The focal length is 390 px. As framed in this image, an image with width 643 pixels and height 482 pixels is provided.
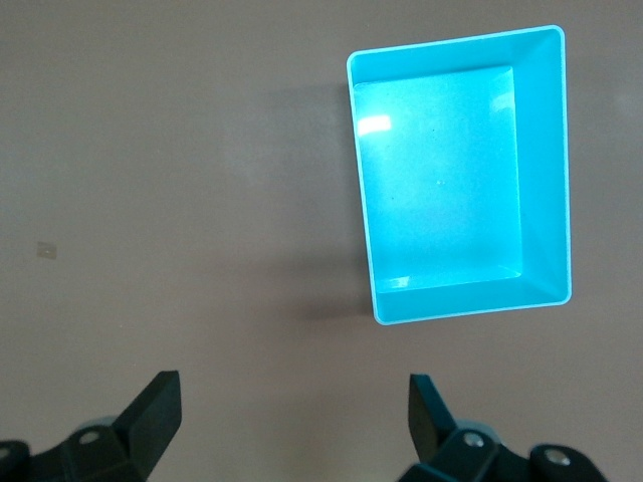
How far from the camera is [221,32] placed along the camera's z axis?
52.0 centimetres

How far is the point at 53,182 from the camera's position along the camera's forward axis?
55.3 centimetres

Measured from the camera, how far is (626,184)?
0.54m

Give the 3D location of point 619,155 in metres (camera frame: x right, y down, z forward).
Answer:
(0.411, -0.122, 0.536)

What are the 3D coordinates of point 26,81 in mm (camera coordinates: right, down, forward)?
(-411, -222, 533)

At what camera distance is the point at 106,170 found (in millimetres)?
550

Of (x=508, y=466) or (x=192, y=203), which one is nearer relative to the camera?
(x=508, y=466)

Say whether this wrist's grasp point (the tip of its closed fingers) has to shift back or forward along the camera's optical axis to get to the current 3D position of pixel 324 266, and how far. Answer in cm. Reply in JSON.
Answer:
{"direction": "forward", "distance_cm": 40.3}

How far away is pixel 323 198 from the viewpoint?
1.812 ft

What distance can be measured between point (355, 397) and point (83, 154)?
0.54 m

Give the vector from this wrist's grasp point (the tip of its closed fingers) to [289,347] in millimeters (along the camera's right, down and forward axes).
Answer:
(-41, 99, 423)

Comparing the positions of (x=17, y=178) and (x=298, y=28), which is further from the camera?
(x=17, y=178)

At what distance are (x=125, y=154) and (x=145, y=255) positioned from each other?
0.482 feet

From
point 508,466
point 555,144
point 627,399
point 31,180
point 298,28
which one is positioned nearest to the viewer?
point 508,466

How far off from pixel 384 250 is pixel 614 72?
0.39 m

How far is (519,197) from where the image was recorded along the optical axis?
1.794 ft

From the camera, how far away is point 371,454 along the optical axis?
24.10 inches

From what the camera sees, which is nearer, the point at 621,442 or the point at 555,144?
the point at 555,144

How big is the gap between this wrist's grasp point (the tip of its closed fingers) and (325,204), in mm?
406

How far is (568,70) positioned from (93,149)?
0.66 m

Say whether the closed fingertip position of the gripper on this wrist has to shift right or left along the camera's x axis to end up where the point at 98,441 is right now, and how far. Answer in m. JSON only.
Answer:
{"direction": "left", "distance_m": 0.051}

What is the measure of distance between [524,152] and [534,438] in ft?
1.45

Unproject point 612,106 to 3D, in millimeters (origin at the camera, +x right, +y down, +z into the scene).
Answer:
(394, -186, 527)

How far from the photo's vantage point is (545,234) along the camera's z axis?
0.50m

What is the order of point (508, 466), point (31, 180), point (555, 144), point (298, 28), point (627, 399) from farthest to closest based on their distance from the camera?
point (627, 399) > point (31, 180) > point (298, 28) > point (555, 144) > point (508, 466)

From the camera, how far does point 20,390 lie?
604 millimetres

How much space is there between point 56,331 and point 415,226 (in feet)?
1.85
